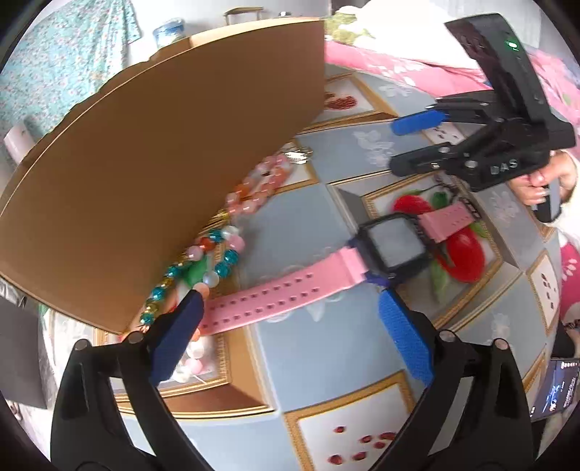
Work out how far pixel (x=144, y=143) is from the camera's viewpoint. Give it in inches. Pixel (x=144, y=143) sits about 3.8in away.
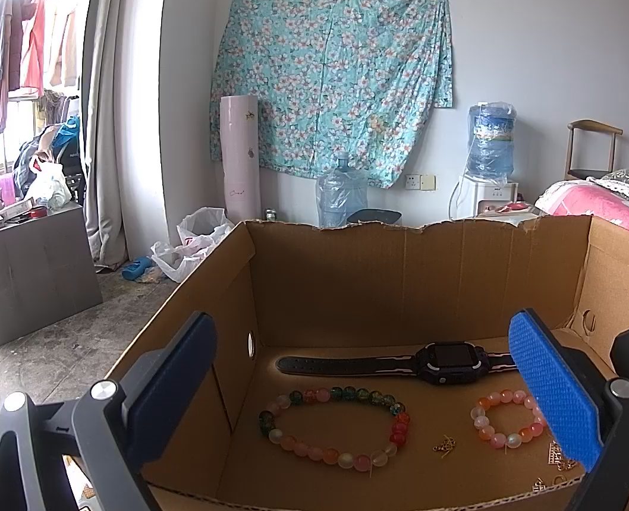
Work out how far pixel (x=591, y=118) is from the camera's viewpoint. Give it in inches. Pixel (x=591, y=118) sits about 73.7in away.
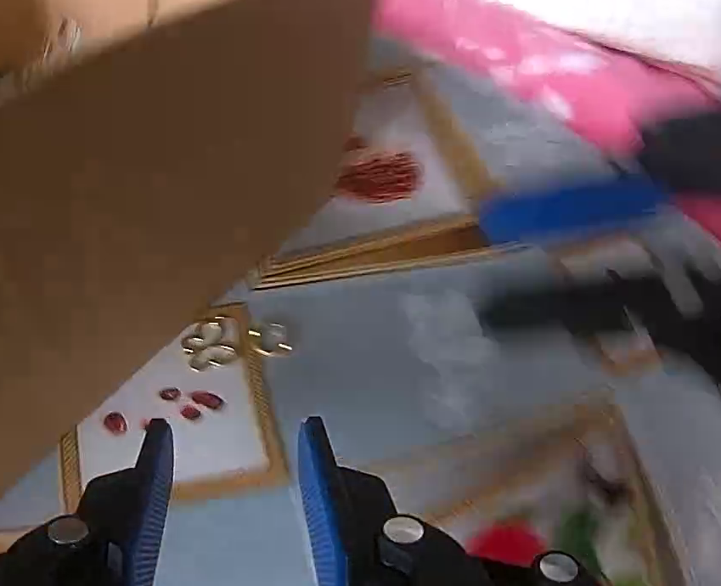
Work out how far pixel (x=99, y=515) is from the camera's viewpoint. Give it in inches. Pixel (x=99, y=515) sits about 2.9in away.
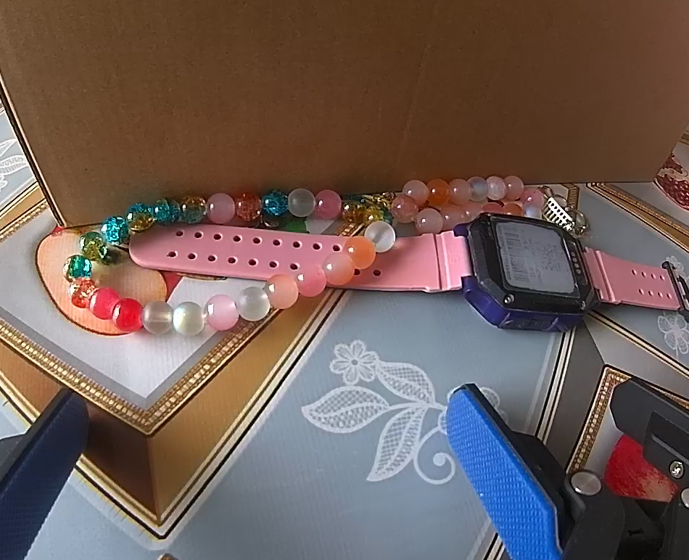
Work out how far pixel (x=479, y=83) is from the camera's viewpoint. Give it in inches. Pixel (x=479, y=83) sits about 5.6in away.
